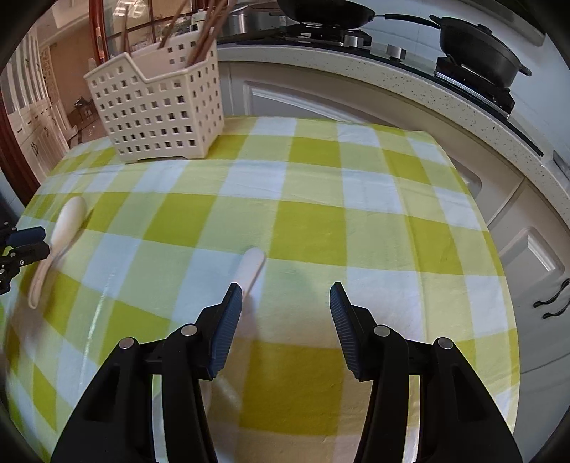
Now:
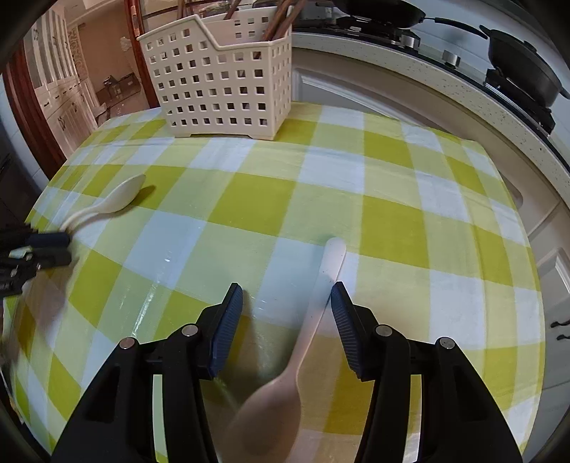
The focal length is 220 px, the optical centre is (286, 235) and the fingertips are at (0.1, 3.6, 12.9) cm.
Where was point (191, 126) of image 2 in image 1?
[136, 152]
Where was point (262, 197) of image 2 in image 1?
[187, 213]
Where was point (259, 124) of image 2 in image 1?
[189, 145]
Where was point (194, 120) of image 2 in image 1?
[137, 147]
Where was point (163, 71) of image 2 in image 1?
[107, 105]
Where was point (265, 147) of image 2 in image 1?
[195, 166]
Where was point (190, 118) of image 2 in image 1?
[133, 146]
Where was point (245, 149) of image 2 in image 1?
[179, 170]
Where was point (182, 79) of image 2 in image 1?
[122, 111]
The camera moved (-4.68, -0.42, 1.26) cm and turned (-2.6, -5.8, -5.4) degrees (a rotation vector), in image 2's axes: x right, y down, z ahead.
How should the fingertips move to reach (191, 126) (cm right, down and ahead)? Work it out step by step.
In image 1: (136, 152)
Lens distortion: too large to triangulate
Depth ≈ 21.5 cm
Right of the camera ≈ -11.0 cm
Down from the camera ≈ -12.7 cm
From the fingertips = (right, down, depth) - fingertips = (-11.0, -12.7, 21.5) - (0.1, 3.6, 12.9) = (-11.1, -16.3, 8.6) cm
Is that point where the fingertips would close? no
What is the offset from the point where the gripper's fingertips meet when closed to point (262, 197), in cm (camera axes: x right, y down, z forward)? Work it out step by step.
In image 1: (187, 213)
Lens distortion: too large to triangulate
Depth ≈ 17.1 cm
Right of the camera = (x - centre x) · depth / focal length = (262 - 286) · 17.1 / 220 = -1.9 cm
Down from the camera = (y - centre y) · depth / focal length = (197 - 235) · 17.1 / 220 = -3.0 cm
From the fingertips = (right, down, depth) - fingertips = (-1.9, -3.0, 17.1) - (0.1, 3.6, 12.9) = (-2.0, -6.6, 4.2) cm
Is that point where the fingertips would close? no
